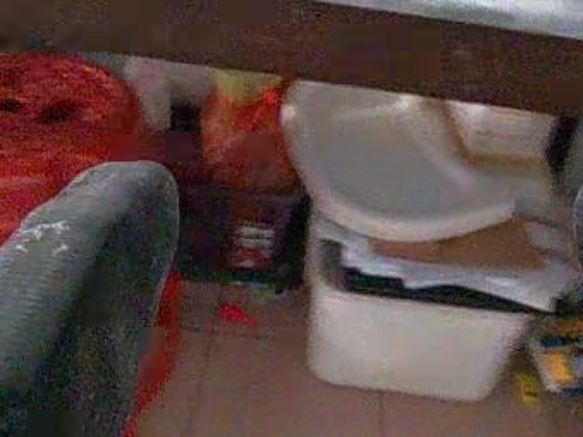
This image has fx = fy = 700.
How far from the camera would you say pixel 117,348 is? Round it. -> ~8 centimetres.
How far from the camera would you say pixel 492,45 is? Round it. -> ~52 centimetres.
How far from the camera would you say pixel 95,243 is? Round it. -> ~7 centimetres.
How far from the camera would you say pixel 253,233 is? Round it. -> ~126 centimetres.
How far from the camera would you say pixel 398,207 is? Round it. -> ~103 centimetres.
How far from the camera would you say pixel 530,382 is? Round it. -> ~117 centimetres.
